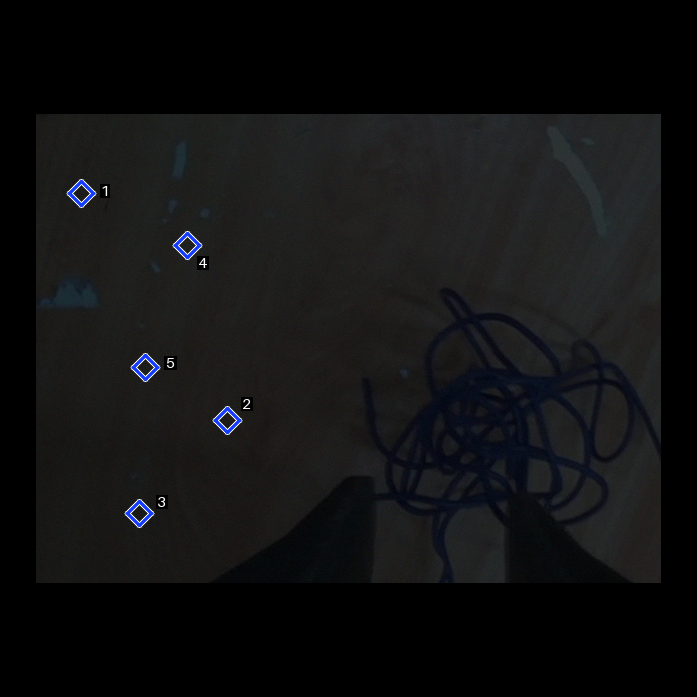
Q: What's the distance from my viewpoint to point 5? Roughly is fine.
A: It's 20 centimeters away.
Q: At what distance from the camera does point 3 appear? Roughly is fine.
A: Around 20 centimeters.
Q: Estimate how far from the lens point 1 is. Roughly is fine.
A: About 19 centimeters from the camera.
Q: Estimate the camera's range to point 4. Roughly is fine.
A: Looks like 19 centimeters.
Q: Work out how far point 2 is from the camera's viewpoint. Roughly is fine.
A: Approximately 20 centimeters.
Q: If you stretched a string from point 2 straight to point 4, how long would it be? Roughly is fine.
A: Roughly 5 centimeters in a straight line.
